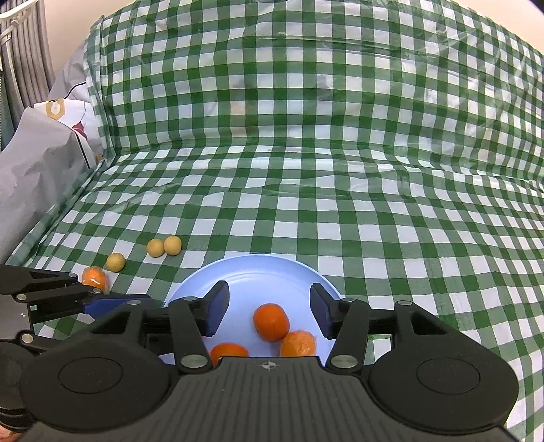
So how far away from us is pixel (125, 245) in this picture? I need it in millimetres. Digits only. 350
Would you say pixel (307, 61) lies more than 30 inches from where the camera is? No.
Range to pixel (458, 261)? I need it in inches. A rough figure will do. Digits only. 12
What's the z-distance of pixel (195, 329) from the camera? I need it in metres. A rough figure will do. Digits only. 0.07
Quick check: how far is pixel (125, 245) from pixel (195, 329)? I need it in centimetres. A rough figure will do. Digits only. 34
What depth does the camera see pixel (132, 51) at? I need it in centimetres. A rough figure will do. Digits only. 43
